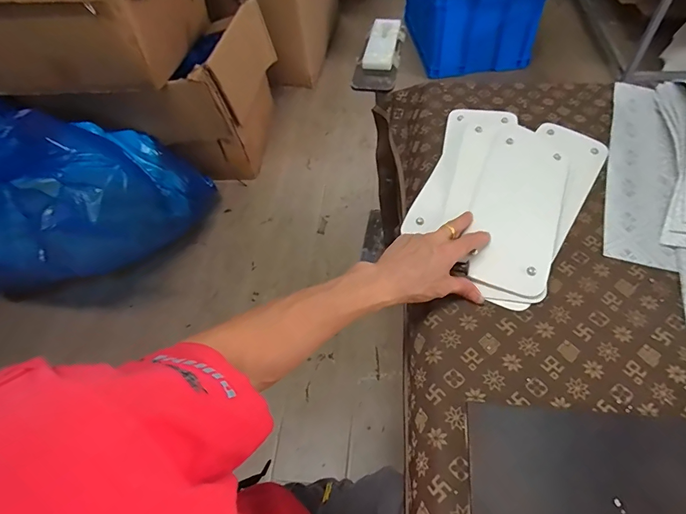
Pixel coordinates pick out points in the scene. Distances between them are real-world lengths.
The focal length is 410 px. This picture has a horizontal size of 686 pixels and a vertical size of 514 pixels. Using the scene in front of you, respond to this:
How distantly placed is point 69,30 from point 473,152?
1.083 m

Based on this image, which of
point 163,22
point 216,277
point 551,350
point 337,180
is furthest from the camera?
point 337,180

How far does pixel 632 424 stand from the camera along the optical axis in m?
0.411

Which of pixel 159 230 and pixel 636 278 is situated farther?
pixel 159 230

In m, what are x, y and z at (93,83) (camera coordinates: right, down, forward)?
(-0.698, -0.490, 1.211)

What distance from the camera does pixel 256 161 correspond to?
1.690m

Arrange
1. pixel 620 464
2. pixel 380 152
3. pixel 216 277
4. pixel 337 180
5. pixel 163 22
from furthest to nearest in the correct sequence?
pixel 337 180, pixel 216 277, pixel 163 22, pixel 380 152, pixel 620 464

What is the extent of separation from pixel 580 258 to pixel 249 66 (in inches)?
57.15

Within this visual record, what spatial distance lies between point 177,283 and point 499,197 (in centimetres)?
119.7

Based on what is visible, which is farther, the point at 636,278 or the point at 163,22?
the point at 163,22

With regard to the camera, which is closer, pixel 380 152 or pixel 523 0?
pixel 380 152

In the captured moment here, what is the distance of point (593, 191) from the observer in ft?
1.963

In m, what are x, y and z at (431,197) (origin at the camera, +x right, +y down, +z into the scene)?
(0.135, -0.090, 0.598)

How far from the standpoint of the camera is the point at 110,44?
43.73 inches

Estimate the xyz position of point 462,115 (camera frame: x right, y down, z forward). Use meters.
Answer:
(0.218, -0.256, 0.717)

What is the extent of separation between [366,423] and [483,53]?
1.733 m

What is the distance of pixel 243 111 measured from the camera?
157.2cm

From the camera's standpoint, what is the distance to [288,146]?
1.815 meters

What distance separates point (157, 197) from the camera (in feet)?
4.122

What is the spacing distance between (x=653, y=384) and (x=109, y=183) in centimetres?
128.9

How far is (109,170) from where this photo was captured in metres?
1.154

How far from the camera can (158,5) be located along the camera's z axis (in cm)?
116.4

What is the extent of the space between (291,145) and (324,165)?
19.5cm
